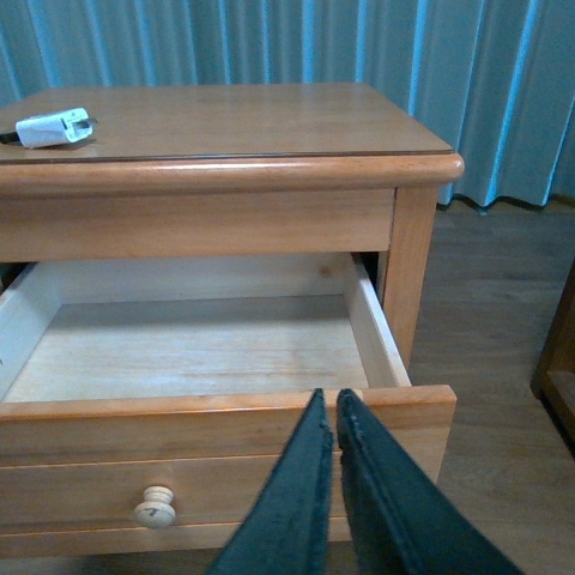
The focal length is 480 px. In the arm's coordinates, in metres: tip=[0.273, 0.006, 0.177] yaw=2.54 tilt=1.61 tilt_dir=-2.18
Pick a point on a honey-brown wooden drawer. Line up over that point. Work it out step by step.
Honey-brown wooden drawer: at (175, 473)
Going straight down, the gripper lands: below the image
Offset right in the image ≈ -0.082 m
Offset up in the image ≈ 0.133 m
Image right, in the arm's axes = (cos(yaw), sin(yaw)) = (cos(2.54), sin(2.54)) = (-0.824, 0.566)
Image up, in the arm's axes = (-sin(yaw), cos(yaw)) = (-0.566, -0.824)
Move = offset right * image right + offset up * image up = -0.082 * (-0.824, 0.566) + 0.133 * (-0.566, -0.824) = (-0.008, -0.156) m
New position = tip + move = (0.273, 0.006) + (-0.008, -0.156) = (0.265, -0.150) m
Distance to move = sqrt((-0.008)^2 + (-0.156)^2) = 0.156 m
Lined up to begin with (within 0.02 m)? 0.156 >= 0.02, so no
